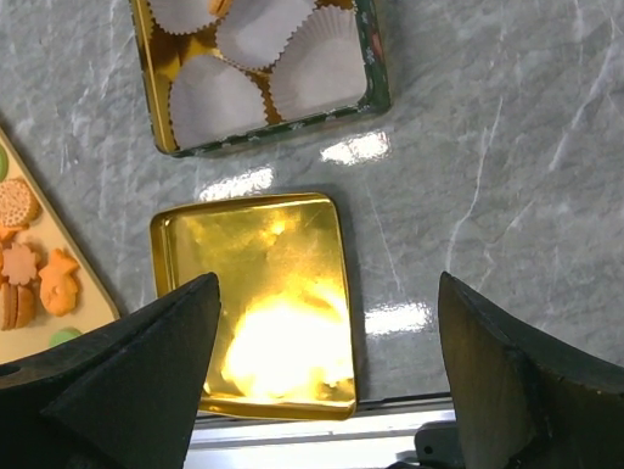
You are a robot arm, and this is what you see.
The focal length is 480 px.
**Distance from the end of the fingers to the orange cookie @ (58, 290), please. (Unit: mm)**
404 millimeters

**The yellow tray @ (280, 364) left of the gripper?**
yes

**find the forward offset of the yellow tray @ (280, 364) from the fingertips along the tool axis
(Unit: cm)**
8.3 centimeters

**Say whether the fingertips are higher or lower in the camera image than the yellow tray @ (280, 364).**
higher

